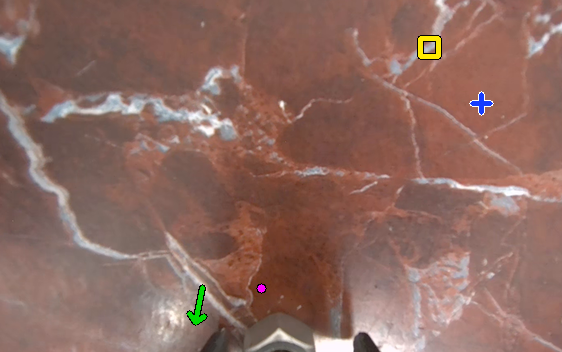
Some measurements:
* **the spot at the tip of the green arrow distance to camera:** 3.7 inches
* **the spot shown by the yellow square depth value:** 3.4 inches
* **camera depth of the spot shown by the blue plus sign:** 3.5 inches
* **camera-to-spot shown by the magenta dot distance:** 3.7 inches
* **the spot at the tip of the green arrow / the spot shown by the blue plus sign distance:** 4.7 inches
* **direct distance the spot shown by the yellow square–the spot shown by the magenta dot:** 3.6 inches
